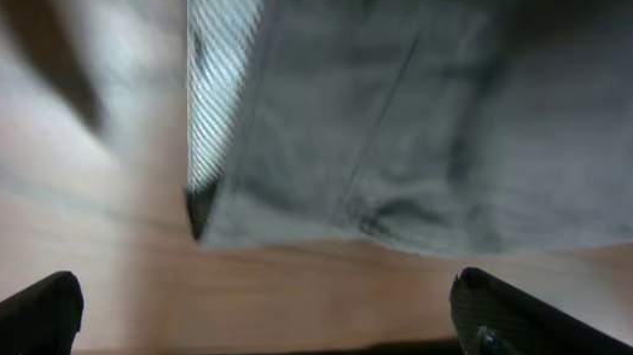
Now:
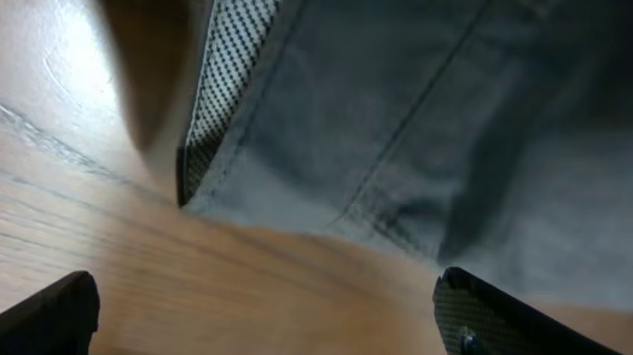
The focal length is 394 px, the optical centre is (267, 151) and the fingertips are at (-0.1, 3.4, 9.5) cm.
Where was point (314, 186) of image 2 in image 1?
[302, 208]
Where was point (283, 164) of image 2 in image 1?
[272, 197]
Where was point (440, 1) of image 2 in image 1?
[380, 48]
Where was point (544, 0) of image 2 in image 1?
[465, 29]
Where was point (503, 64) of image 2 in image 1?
[443, 86]
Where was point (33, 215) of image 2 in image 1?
[68, 260]
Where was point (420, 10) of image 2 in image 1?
[365, 57]
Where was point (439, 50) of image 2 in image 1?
[382, 86]
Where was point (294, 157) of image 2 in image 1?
[280, 190]
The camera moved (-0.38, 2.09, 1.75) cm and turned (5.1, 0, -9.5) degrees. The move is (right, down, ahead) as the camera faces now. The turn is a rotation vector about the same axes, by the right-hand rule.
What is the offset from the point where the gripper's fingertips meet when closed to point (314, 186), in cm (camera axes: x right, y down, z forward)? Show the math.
Same point in image 1: (302, 208)
Lens distortion: small
Corrected for the turn = (302, 208) rotated by (-5.1, 0, 9.5) degrees = (290, 249)
Disparity in y = 249 - 186 = 63 px
Pixels from centre = 249 - 151 = 98 px
Depth = (focal length * move down - pixels from centre * move ahead) / disparity = (394 * 2.09 - 98 * 1.75) / 63 = (823.46 - 171.5) / 63 = 651.96 / 63 = 10.3 cm
Right of the camera = (x - centre x) * depth / focal length = (314 - 267) * 10.3 / 394 = 1.2 cm
Down from the camera = (y - centre y) * depth / focal length = (186 - 151) * 10.3 / 394 = 0.9 cm
From the fingertips = (right, down, depth) - fingertips = (1.2, 0.9, 10.3) - (-0.1, 3.4, 9.5) = (1.3, -2.5, 0.8) cm
Is that point where the fingertips would close? no
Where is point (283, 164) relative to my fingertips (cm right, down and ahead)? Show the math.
Same point in image 1: (272, 197)
Lens distortion: small
Corrected for the turn = (272, 197) rotated by (-5.1, 0, 9.5) degrees = (261, 233)
Disparity in y = 233 - 164 = 69 px
Pixels from centre = 233 - 151 = 82 px
Depth = (focal length * move down - pixels from centre * move ahead) / disparity = (394 * 2.09 - 82 * 1.75) / 69 = (823.46 - 143.5) / 69 = 679.96 / 69 = 9.9 cm
Right of the camera = (x - centre x) * depth / focal length = (283 - 267) * 9.9 / 394 = 0.4 cm
Down from the camera = (y - centre y) * depth / focal length = (164 - 151) * 9.9 / 394 = 0.3 cm
From the fingertips = (right, down, depth) - fingertips = (0.4, 0.3, 9.9) - (-0.1, 3.4, 9.5) = (0.5, -3.1, 0.4) cm
Is that point where the fingertips would close? no
